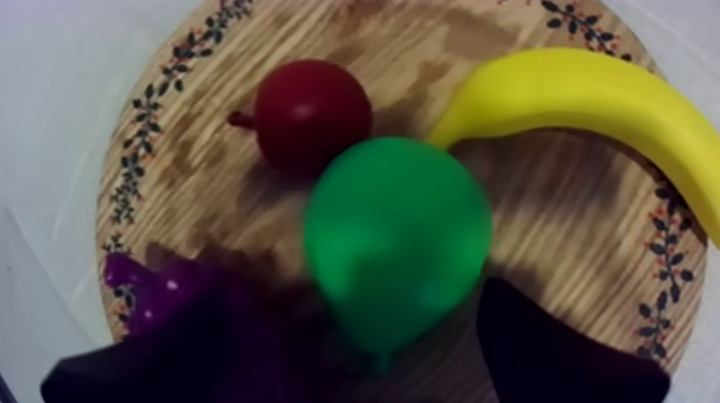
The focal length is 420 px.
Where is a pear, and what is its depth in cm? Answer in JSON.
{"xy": [396, 241], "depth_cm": 12.1}
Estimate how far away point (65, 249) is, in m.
0.205
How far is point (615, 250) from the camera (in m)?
0.155
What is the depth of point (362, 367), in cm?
16.9
